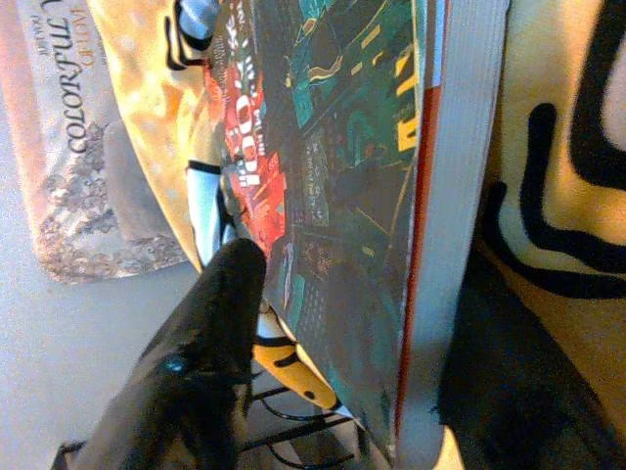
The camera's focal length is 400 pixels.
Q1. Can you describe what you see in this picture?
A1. My black gripper fingers are around a thick book with a dark green and red cover, with yellow patterned fabric behind it and a pale, flower-decorated item marked "COLORFUL" lying on a grey surface.

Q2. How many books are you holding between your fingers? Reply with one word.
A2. One

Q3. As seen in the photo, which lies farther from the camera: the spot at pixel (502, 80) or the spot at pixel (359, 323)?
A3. The spot at pixel (359, 323).

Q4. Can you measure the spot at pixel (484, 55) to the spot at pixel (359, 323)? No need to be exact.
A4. Roughly 6 cm.

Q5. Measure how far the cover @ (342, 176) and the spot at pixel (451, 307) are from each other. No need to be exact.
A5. Roughly 4 cm.

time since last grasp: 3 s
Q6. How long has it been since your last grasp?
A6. It has been 3 seconds since my last grasp.

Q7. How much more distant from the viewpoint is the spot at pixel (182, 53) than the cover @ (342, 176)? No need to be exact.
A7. Roughly 14 cm.

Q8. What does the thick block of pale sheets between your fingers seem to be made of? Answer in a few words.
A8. Paper pages

